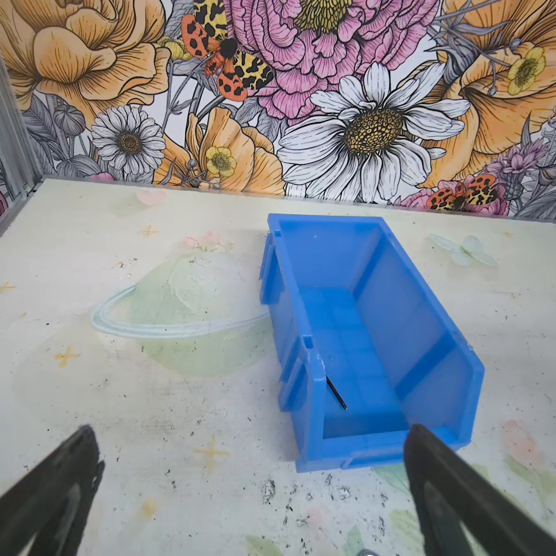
Straight-line range from the fingertips to the blue bin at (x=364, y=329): 35.9 centimetres.
